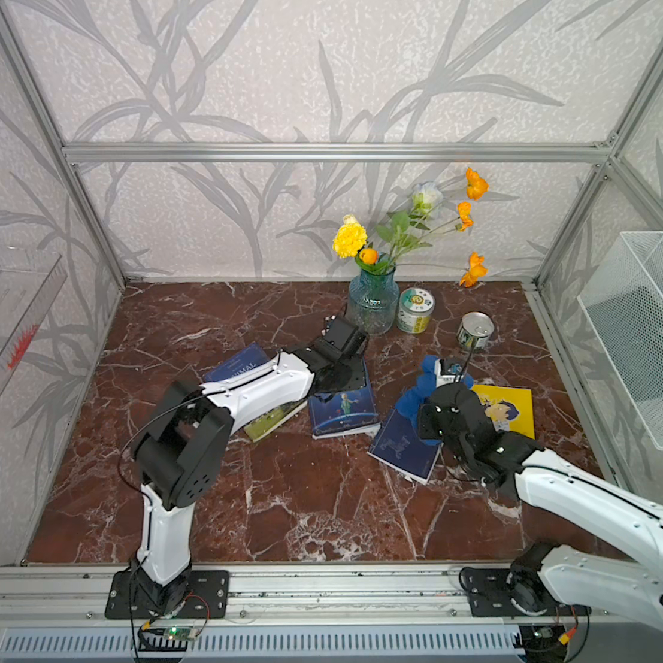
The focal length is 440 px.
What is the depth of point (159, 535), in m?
0.569
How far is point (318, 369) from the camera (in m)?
0.659
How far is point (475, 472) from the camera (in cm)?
61.9
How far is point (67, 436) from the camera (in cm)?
98.4
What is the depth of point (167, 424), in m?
0.513
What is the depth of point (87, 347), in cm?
111.2
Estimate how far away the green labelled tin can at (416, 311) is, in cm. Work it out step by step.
Endpoints: (412, 335), (419, 287)
Real size ≈ 11.9 cm
Size in pixels = √((419 − 412)² + (335 − 287)²) = 49 px
Distance from the camera = focal length × real size ÷ size in pixels = 440 × 11.9 ÷ 49 = 106.9 cm
